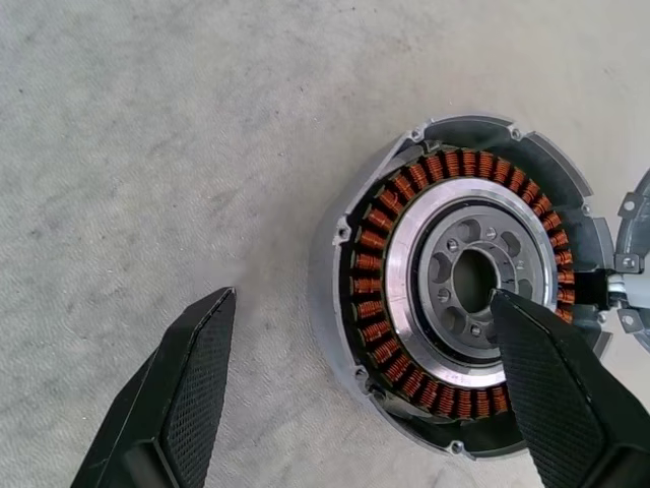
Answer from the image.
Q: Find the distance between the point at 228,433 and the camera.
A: 10.1 cm
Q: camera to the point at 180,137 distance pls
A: 10.6 cm
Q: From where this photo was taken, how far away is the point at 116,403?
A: 6.4 cm
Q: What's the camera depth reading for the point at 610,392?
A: 6.4 cm
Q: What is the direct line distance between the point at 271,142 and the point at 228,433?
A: 7.9 cm
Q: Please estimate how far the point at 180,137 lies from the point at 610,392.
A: 10.7 cm
